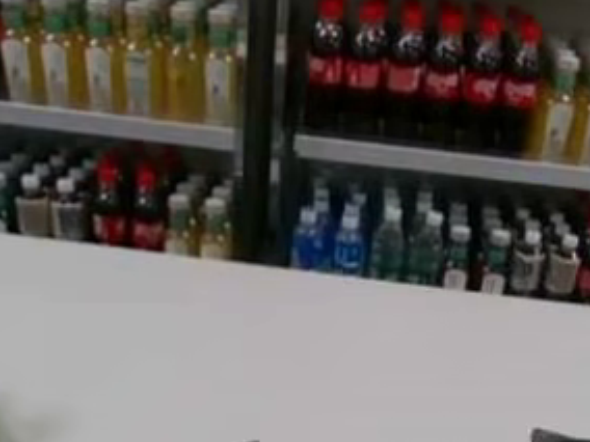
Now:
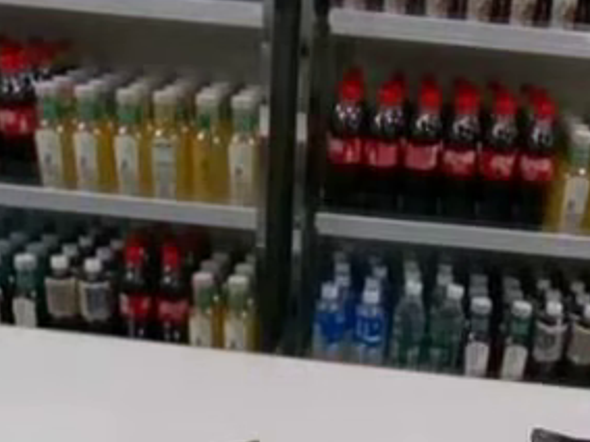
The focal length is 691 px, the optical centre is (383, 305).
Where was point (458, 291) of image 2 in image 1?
[437, 218]
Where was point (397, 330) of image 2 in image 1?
[376, 257]
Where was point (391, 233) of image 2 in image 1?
[371, 157]
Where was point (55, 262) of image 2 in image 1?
[25, 181]
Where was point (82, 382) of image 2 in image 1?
[56, 285]
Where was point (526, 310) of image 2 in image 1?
[505, 239]
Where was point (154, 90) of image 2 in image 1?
[127, 0]
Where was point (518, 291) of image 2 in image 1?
[497, 220]
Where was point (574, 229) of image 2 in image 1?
[555, 157]
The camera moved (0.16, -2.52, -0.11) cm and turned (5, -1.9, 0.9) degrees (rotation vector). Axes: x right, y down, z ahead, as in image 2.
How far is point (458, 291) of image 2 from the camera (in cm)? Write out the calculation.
Same point in image 1: (437, 218)
Lens distortion: small
With the camera's turn undone = (437, 218) rotated by (-5, 1.9, -0.9) degrees = (459, 278)
Disparity in y = 278 − 291 = -13 px
Pixels from centre = 278 − 305 = -27 px
Depth = (focal length × move down − pixels from centre × move ahead) ÷ disparity = (691 × (-2.52) − (-27) × (-0.11)) ÷ (-13) = (-1741.32 − 2.97) ÷ (-13) = -1744.29 ÷ (-13) = 134.2 cm
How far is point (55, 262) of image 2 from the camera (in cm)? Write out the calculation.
Same point in image 1: (25, 181)
Lens distortion: small
With the camera's turn undone = (25, 181) rotated by (-5, 1.9, -0.9) degrees = (56, 249)
Disparity in y = 249 − 262 = -13 px
Pixels from centre = 249 − 305 = -56 px
Depth = (focal length × move down − pixels from centre × move ahead) ÷ disparity = (691 × (-2.52) − (-56) × (-0.11)) ÷ (-13) = (-1741.32 − 6.16) ÷ (-13) = -1747.48 ÷ (-13) = 134.4 cm
